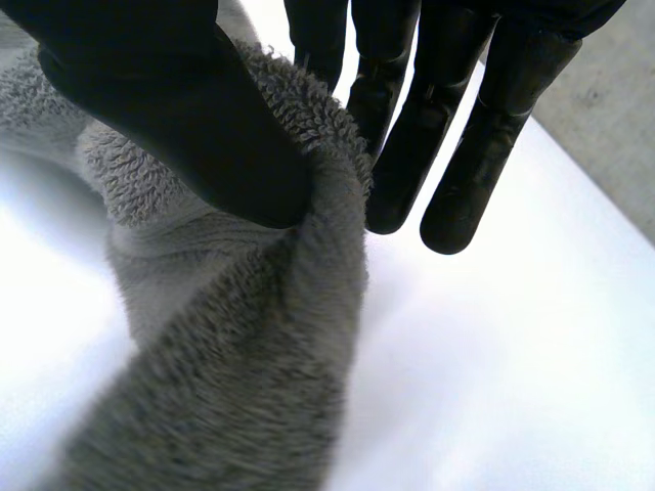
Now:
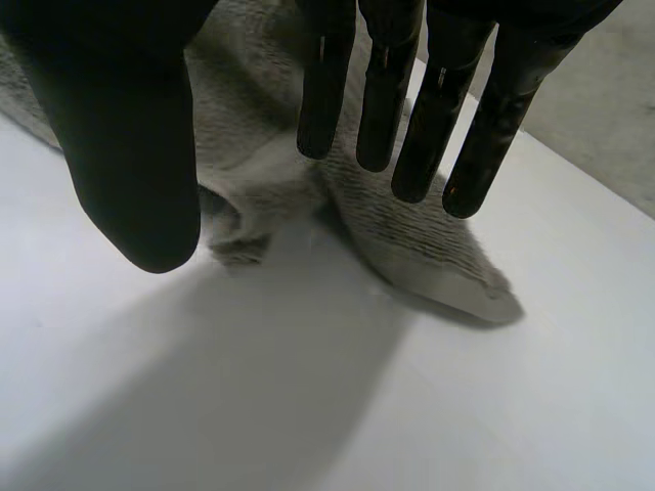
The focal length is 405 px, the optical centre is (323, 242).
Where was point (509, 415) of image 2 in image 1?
[455, 467]
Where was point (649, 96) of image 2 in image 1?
out of view
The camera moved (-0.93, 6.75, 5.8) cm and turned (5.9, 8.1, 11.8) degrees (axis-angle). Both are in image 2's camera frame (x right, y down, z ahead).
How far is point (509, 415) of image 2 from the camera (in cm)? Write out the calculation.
Match in image 1: (455, 467)
Lens distortion: small
Corrected for the turn = (455, 467) rotated by (-5.9, -8.1, -11.8) degrees = (448, 486)
Disparity in y = 486 - 415 = 71 px
Pixels from centre = 486 - 242 = 244 px
Depth = (focal length * move down - pixels from centre * move ahead) / disparity = (405 * 6.75 - 244 * 5.8) / 71 = (2733.75 - 1415.2) / 71 = 1318.55 / 71 = 18.6 cm
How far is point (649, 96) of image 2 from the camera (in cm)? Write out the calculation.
Match in image 1: out of view, so can't triangulate
Depth by eye: about 51.9 cm
